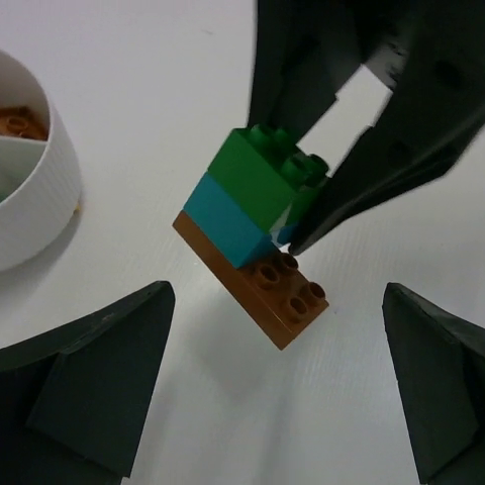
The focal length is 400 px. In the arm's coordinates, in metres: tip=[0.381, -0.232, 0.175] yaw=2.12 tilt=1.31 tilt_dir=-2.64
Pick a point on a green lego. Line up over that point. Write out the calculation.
Green lego: at (274, 181)
Where the gripper would land: (276, 291)
Gap right in the picture ≈ -0.006 m
Gap up in the picture ≈ 0.028 m
Picture right, in the arm's axes = (cos(yaw), sin(yaw)) = (cos(2.12), sin(2.12)) = (-0.522, 0.853)
Picture up, in the arm's axes = (-sin(yaw), cos(yaw)) = (-0.853, -0.522)
Move = gap right × picture right + gap up × picture up = -0.006 × (-0.522, 0.853) + 0.028 × (-0.853, -0.522) = (-0.021, -0.020) m
Target = tip + move = (0.381, -0.232) + (-0.021, -0.020) = (0.360, -0.252) m
Length of the move = √((-0.021)² + (-0.020)²) = 0.029 m
Lined up to begin with (within 0.02 m)? 0.029 ≥ 0.02, so no
